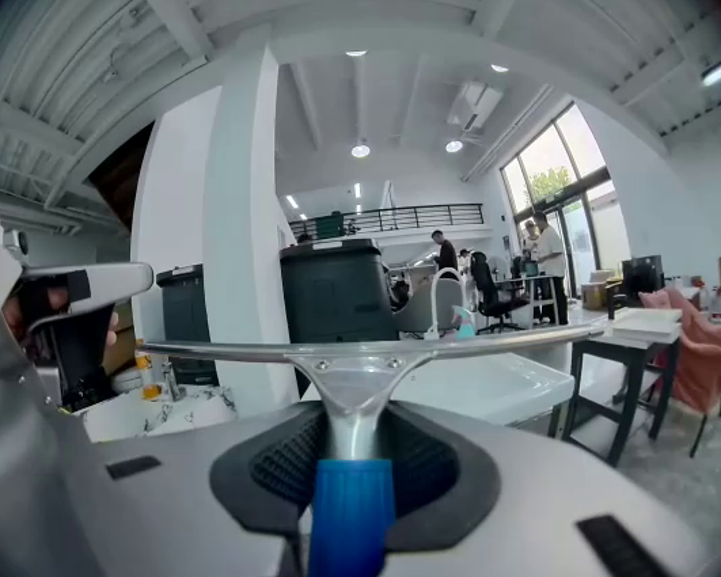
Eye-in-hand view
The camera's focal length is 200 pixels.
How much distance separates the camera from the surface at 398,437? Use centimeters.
7.9
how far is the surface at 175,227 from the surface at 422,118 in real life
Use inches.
234.9
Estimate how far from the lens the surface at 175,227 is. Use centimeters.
116.7
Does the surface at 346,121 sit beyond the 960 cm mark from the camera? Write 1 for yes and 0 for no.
0
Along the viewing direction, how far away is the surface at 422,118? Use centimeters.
443.1
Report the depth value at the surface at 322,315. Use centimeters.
90.3
